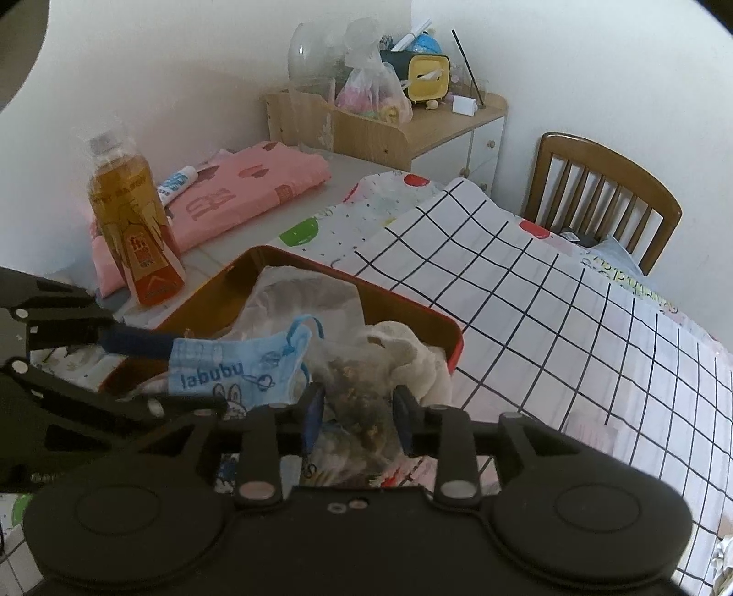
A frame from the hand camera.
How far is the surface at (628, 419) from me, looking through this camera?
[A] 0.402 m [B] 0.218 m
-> B
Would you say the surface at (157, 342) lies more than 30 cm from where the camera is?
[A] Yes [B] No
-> B
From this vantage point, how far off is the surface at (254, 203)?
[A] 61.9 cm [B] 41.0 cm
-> B
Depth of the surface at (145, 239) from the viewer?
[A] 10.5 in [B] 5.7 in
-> A
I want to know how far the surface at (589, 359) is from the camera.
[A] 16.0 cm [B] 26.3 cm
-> B
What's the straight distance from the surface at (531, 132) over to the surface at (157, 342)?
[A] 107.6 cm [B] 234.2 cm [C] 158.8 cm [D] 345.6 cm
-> A
